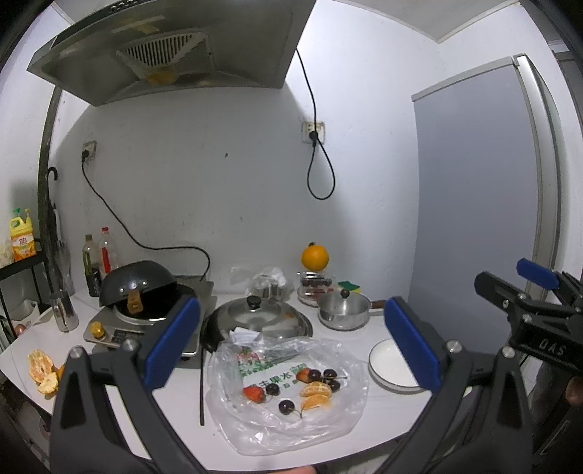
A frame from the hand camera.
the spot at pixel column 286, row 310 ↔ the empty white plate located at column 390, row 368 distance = 13 in
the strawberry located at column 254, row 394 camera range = 13 in
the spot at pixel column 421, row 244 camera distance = 28 in
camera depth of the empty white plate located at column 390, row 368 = 16 in
